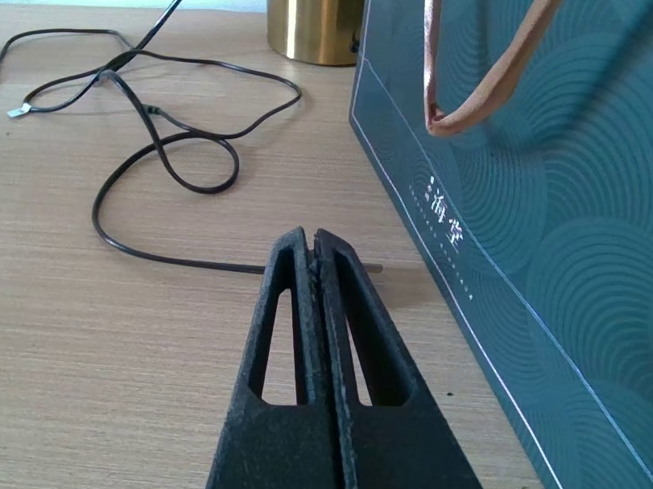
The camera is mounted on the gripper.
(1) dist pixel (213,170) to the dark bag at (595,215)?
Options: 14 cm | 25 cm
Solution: 25 cm
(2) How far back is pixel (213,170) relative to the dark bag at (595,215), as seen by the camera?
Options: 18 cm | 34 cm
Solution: 18 cm
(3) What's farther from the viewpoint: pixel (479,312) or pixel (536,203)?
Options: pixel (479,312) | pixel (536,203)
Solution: pixel (479,312)
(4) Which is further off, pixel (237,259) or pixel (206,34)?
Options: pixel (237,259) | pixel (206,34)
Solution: pixel (206,34)
